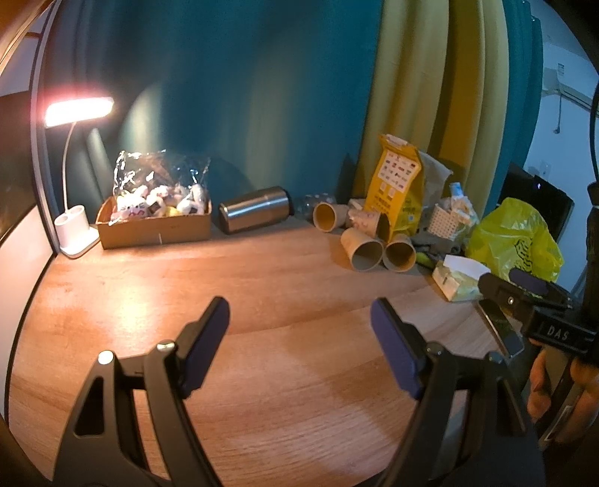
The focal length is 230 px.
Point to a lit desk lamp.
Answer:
[77, 109]

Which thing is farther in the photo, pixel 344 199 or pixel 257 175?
pixel 344 199

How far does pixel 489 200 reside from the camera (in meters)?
0.742

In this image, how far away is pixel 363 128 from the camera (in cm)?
58.5

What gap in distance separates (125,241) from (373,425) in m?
0.520

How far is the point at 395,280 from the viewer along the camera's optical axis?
1.447ft

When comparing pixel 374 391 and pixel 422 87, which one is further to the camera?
pixel 422 87

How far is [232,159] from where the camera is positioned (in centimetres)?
51.6

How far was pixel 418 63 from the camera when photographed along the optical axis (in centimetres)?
43.1

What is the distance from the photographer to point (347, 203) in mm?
725

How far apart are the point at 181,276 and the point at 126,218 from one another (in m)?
0.162

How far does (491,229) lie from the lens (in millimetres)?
417

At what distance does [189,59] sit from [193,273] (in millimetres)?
423

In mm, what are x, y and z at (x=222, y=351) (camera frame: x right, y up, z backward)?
(-98, -139, -262)

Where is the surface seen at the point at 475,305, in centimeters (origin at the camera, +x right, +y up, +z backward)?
(39.5, -13.8, -38.8)

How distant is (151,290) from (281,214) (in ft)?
1.074

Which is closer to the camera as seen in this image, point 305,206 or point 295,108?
point 295,108

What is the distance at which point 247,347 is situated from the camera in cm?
27.5
